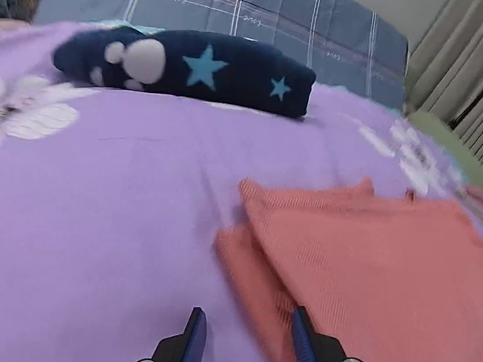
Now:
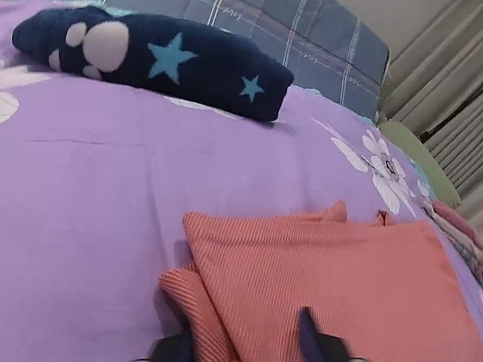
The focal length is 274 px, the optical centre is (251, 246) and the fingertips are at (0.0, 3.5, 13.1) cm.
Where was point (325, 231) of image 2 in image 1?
[357, 203]
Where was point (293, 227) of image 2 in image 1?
[329, 198]
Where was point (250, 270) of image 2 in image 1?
[294, 232]
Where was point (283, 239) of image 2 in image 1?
[321, 207]
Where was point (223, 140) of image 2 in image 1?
[261, 135]
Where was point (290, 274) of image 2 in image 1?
[329, 239]
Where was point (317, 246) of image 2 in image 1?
[351, 215]
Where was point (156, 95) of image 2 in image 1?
[196, 100]
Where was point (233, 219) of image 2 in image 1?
[279, 189]
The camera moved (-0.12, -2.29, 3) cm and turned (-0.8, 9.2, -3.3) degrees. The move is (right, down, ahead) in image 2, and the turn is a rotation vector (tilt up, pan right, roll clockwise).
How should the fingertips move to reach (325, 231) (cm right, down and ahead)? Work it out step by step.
Match in image 1: (357, 203)
Lens distortion: too large to triangulate
Estimated depth ≈ 19.4 cm
Right of the camera ≈ 5.4 cm
Down from the camera ≈ -1.1 cm
From the fingertips = (right, down, depth) - fingertips = (5.4, -1.1, 19.4) - (0.0, 3.5, 13.1) = (5.4, -4.6, 6.3) cm
Is that point where the fingertips would close? no
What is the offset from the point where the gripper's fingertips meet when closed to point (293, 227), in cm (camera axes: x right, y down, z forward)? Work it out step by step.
Match in image 1: (329, 198)
Lens distortion: small
Without the rotation = (329, 198) rotated by (0.8, -9.2, 3.3) degrees = (286, 199)
Parallax in y = 199 - 227 = -28 px
Pixels from centre = 199 - 246 = -47 px
Depth = (focal length × move down - pixels from centre × move ahead) / parallax = (274 × (-2.29) - (-47) × 3) / (-28) = (-627.46 - (-141)) / (-28) = -486.46 / (-28) = 17.4 cm
Right of the camera = (x - centre x) × depth / focal length = (293 - 251) × 17.4 / 274 = 2.7 cm
Down from the camera = (y - centre y) × depth / focal length = (227 - 246) × 17.4 / 274 = -1.2 cm
From the fingertips = (right, down, depth) - fingertips = (2.7, -1.2, 17.4) - (0.0, 3.5, 13.1) = (2.7, -4.7, 4.3) cm
Is that point where the fingertips would close? no
